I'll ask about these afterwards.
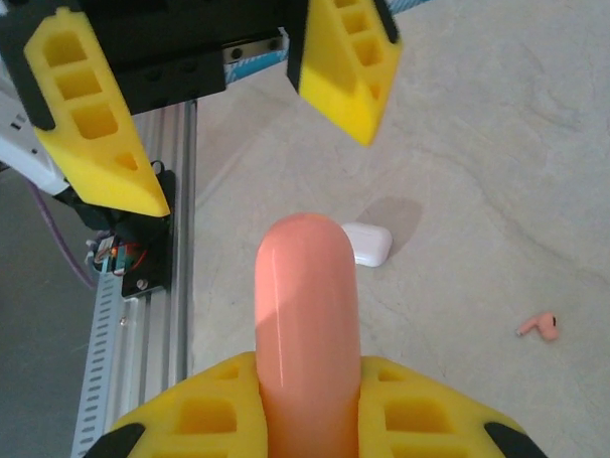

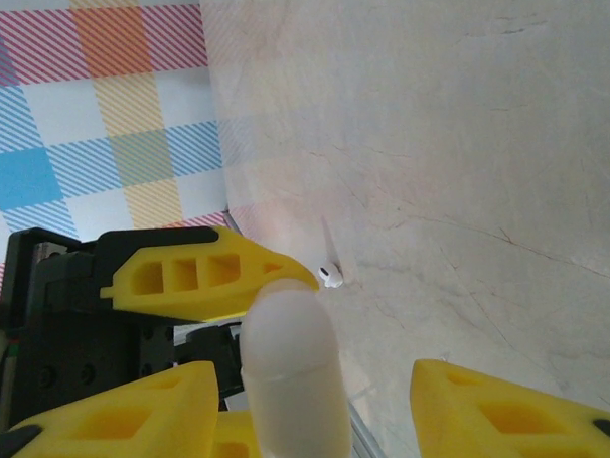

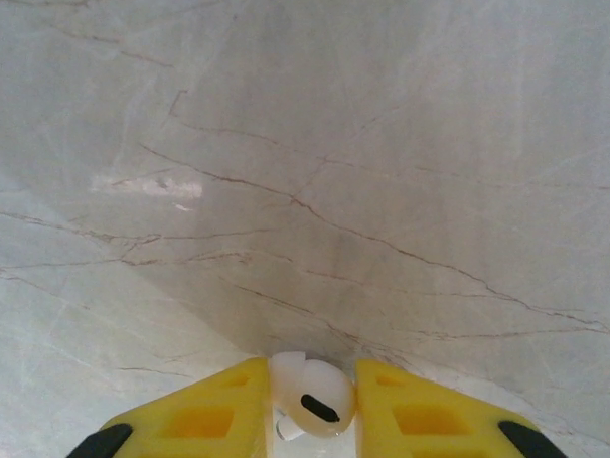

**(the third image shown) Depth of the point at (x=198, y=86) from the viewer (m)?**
0.061

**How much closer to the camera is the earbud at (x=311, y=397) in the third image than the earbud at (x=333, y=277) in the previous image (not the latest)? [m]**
0.238

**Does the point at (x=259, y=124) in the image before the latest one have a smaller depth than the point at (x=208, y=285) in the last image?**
no

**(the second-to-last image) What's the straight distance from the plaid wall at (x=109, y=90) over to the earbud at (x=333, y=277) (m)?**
0.479

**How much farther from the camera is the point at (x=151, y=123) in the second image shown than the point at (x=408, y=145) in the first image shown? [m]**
0.152

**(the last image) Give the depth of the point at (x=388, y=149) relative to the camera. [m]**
0.066

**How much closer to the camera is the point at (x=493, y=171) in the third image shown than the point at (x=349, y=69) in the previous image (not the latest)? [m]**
0.176

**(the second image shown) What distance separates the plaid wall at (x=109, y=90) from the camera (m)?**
0.588

